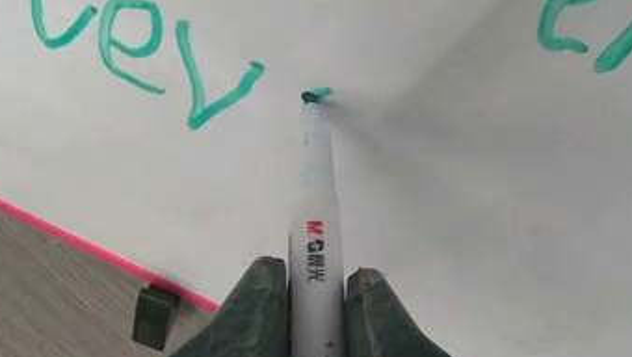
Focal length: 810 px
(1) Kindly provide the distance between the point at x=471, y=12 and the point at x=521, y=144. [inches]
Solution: roughly 1.4in
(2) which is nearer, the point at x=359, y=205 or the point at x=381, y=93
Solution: Going with the point at x=381, y=93.
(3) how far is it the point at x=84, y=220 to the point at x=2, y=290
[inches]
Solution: 3.0in or so.
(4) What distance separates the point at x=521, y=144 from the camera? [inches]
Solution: About 6.7in from the camera.
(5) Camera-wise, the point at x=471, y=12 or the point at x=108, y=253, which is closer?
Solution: That's the point at x=471, y=12.
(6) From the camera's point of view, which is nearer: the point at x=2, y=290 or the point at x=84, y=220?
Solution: The point at x=84, y=220, it seems.
